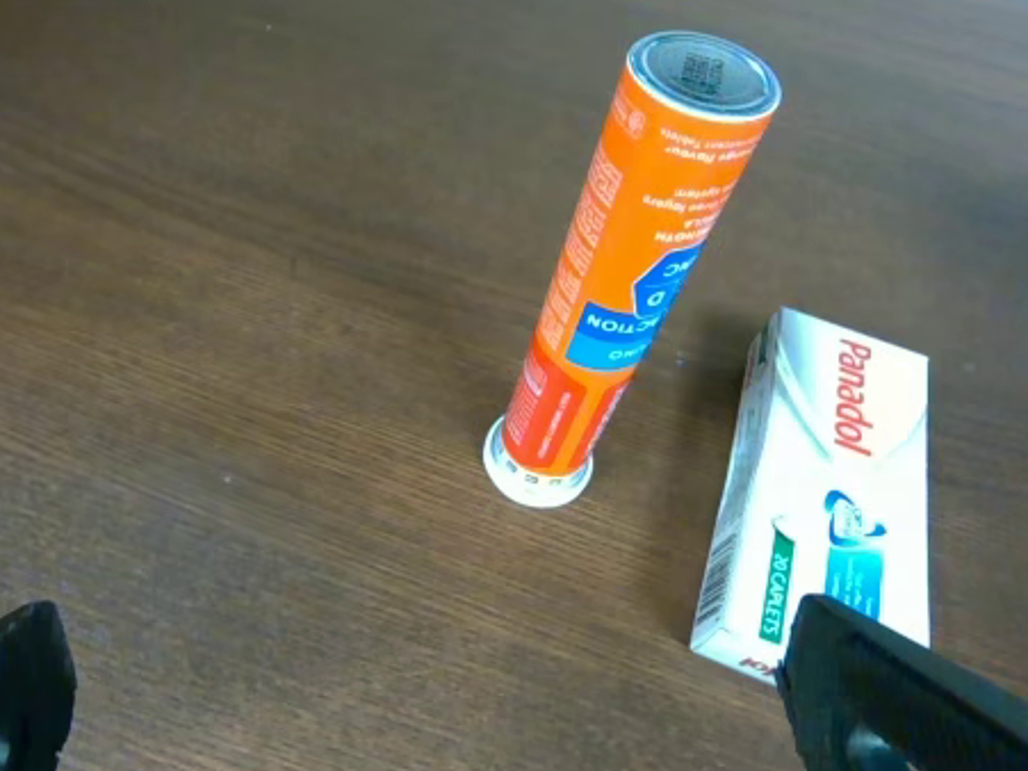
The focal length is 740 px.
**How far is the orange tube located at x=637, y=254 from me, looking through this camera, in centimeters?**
14.9 centimeters

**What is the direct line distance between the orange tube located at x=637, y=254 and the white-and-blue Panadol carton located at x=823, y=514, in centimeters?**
11.0 centimeters

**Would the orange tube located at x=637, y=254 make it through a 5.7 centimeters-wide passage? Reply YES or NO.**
YES

